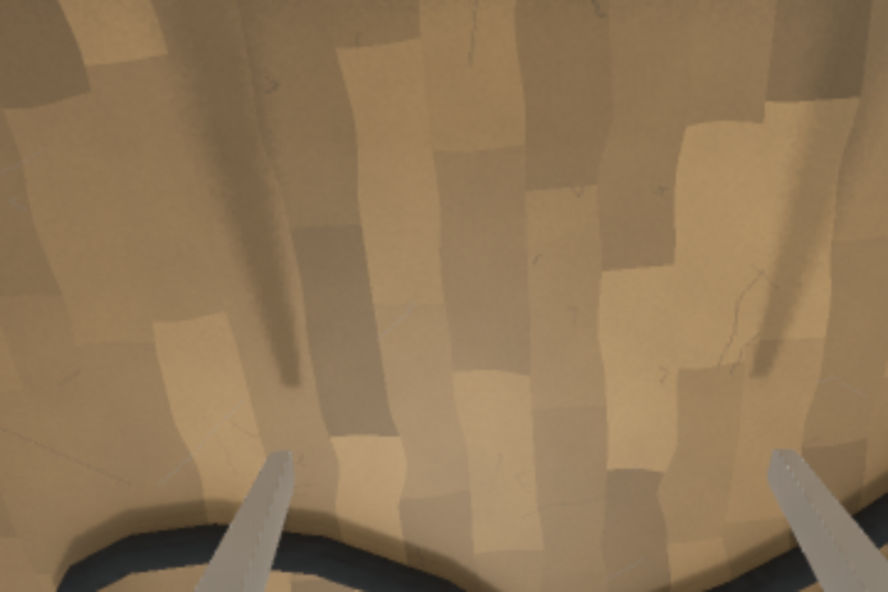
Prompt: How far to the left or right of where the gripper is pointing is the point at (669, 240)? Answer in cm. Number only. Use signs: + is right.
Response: 2.0

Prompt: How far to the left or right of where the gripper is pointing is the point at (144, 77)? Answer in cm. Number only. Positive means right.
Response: -5.1

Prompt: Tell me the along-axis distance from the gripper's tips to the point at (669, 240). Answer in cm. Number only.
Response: 1.2

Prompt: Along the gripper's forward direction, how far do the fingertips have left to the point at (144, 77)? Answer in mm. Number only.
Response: 12

